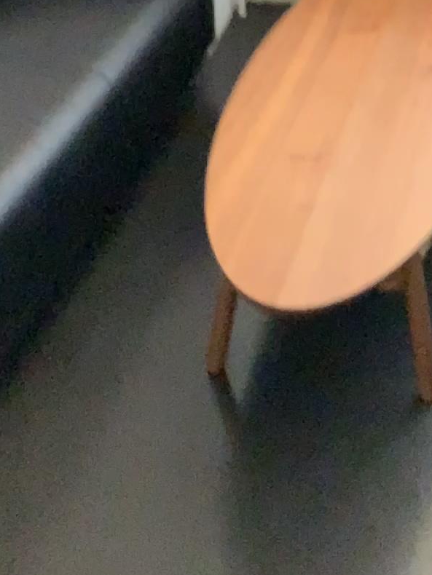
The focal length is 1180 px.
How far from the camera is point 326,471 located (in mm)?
2174

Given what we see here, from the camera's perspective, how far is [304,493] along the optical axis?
2.14 metres

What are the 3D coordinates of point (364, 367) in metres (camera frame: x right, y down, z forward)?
(0.30, 0.16, 2.38)

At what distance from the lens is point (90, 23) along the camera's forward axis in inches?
115

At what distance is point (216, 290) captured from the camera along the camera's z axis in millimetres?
2485

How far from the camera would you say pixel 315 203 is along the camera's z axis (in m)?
2.11

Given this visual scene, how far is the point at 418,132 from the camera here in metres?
2.36

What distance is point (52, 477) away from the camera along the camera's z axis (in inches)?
87.7

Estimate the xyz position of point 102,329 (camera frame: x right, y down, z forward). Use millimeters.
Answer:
(-242, 87, 2588)

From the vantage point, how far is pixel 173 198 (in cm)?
311

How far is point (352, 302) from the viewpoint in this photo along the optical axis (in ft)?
8.22
